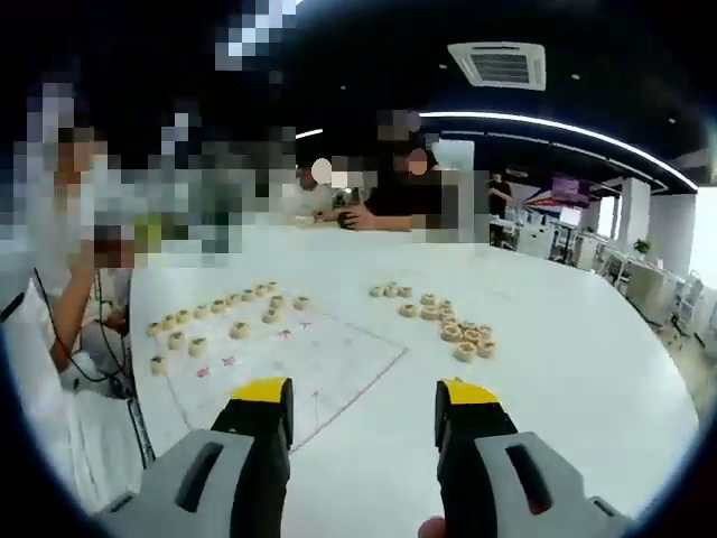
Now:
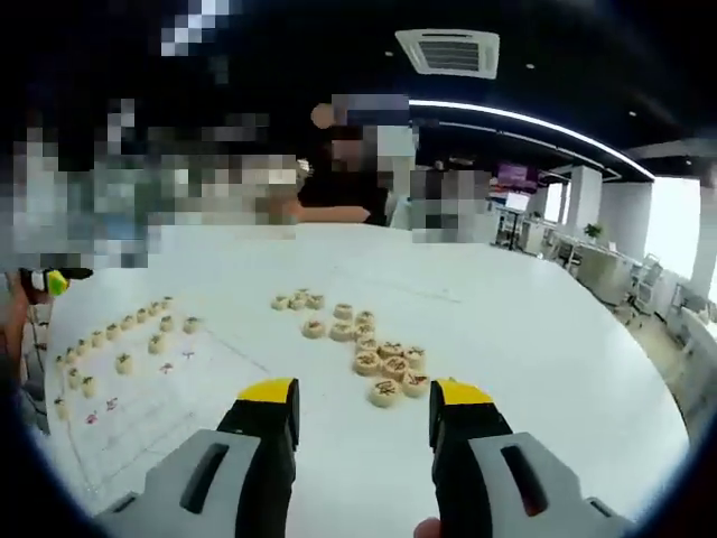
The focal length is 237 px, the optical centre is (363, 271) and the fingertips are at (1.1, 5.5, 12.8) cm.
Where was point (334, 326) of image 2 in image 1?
[423, 309]
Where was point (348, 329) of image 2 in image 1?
[435, 311]
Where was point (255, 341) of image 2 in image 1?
[362, 316]
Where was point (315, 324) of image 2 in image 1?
[410, 306]
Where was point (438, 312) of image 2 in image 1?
[500, 305]
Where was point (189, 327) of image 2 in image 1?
[301, 305]
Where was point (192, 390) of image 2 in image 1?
[314, 351]
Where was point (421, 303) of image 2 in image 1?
[487, 298]
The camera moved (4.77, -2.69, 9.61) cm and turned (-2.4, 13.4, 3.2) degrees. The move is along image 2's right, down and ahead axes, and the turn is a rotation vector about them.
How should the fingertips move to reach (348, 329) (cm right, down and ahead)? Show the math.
In image 1: (435, 311)
Lens distortion: small
Corrected for the turn = (435, 311) rotated by (2.4, -13.4, -3.2) degrees = (379, 297)
Parallax in y = 297 - 329 = -32 px
Pixels from centre = 297 - 271 = 26 px
Depth = (focal length × move down - pixels from centre × move ahead) / parallax = (237 × (-2.69) - 26 × 9.61) / (-32) = (-637.53 - 249.86) / (-32) = -887.39 / (-32) = 27.7 cm
Right of the camera ≈ -1.8 cm
Down from the camera ≈ 7.0 cm
Offset = (right, down, depth) - fingertips = (-1.8, 7.0, 27.7) - (1.1, 5.5, 12.8) = (-2.9, 1.5, 14.9) cm
If I closed now, would that point be between the fingertips? no
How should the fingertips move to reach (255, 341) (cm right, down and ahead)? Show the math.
In image 1: (362, 316)
Lens distortion: too large to triangulate
Depth ≈ 25.2 cm
Right of the camera ≈ -12.9 cm
Down from the camera ≈ 8.4 cm
Offset = (right, down, depth) - fingertips = (-12.9, 8.4, 25.2) - (1.1, 5.5, 12.8) = (-14.0, 2.9, 12.4) cm
If I closed now, would that point be between the fingertips? no
